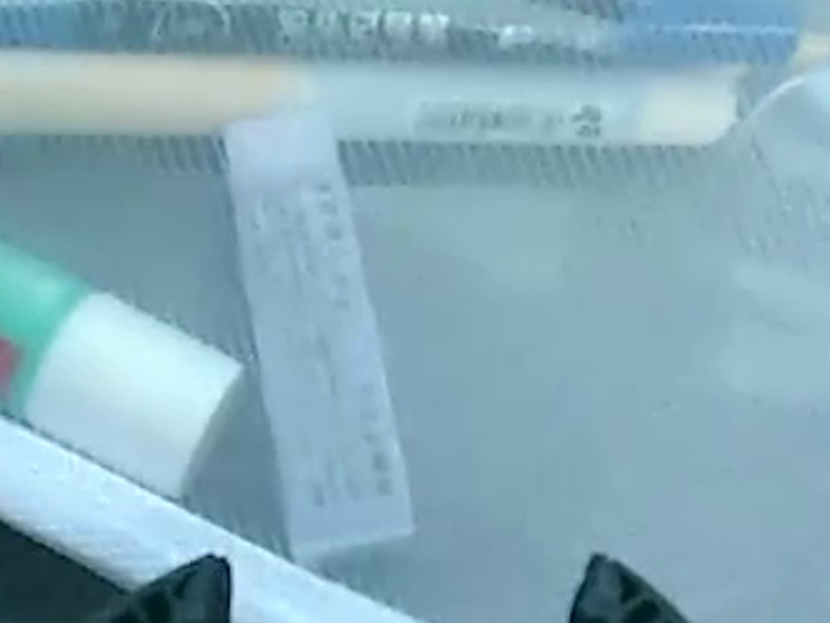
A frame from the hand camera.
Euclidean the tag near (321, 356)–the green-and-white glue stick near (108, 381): 3.5 cm.
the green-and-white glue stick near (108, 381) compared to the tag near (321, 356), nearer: The green-and-white glue stick.
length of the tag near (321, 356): 6.7 cm.
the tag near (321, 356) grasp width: 1.8 cm.
